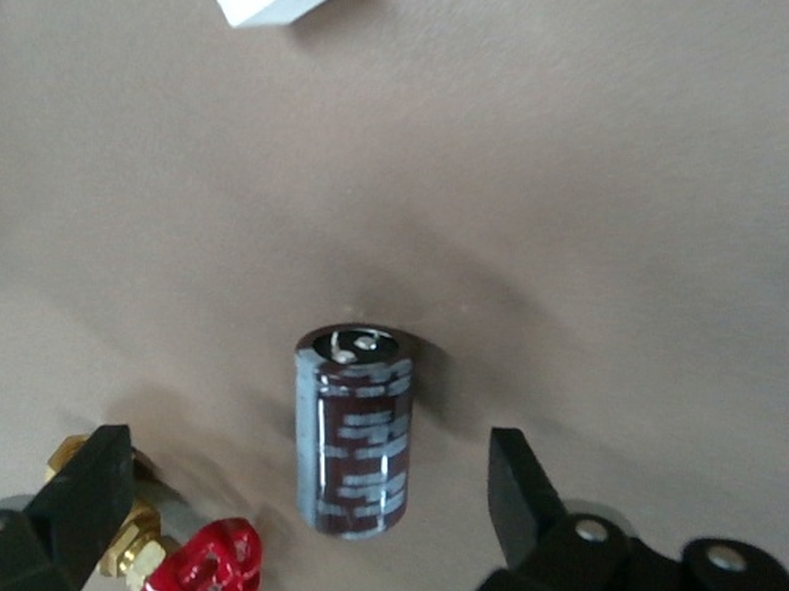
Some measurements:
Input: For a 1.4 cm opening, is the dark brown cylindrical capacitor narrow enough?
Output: No
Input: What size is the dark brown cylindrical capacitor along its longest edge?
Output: 5.2 cm
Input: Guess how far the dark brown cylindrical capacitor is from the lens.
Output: 14.4 cm
